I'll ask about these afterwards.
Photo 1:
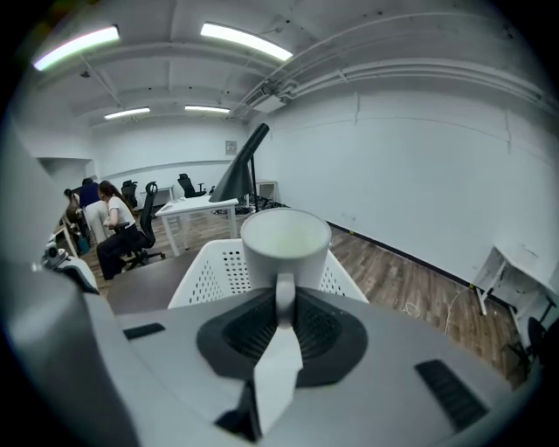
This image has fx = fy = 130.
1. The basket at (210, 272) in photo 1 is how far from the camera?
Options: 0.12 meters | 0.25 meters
0.25 meters
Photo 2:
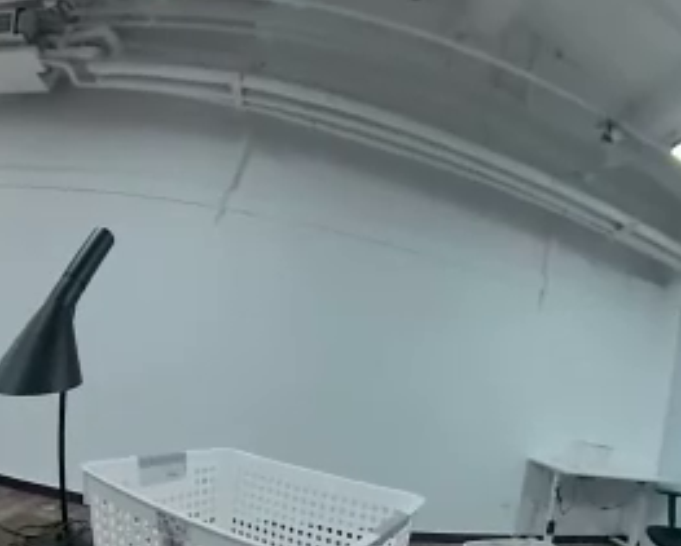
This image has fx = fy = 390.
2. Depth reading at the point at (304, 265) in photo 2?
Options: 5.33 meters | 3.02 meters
3.02 meters
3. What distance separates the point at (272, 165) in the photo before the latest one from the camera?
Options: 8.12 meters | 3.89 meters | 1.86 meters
3.89 meters
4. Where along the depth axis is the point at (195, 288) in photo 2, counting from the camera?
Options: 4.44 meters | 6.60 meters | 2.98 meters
2.98 meters
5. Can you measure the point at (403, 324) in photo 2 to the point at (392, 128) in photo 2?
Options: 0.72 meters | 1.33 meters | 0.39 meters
1.33 meters
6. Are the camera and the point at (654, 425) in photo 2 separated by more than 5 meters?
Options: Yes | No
No
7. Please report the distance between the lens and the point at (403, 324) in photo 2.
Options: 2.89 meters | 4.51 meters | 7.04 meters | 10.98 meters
2.89 meters
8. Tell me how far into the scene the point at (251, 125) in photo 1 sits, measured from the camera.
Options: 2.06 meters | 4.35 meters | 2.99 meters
4.35 meters
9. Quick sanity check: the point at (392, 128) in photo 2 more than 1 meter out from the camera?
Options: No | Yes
Yes
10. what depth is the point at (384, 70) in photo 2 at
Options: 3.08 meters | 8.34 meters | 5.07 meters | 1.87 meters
3.08 meters
